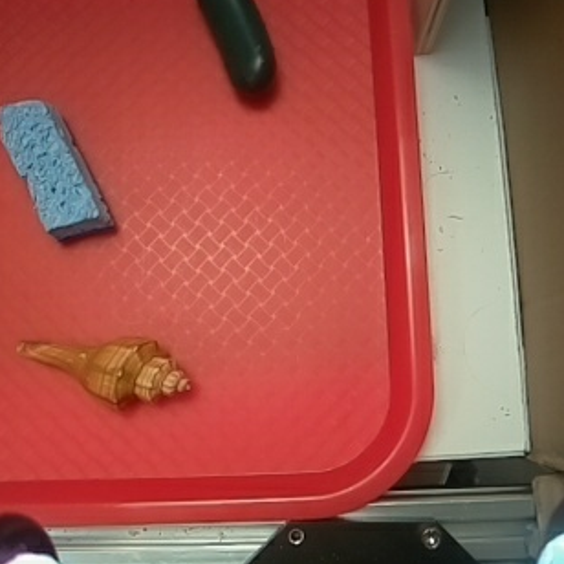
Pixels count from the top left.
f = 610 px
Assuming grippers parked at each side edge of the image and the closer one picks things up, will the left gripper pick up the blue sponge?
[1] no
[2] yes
[2]
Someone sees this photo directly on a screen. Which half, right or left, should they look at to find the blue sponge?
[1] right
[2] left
[2]
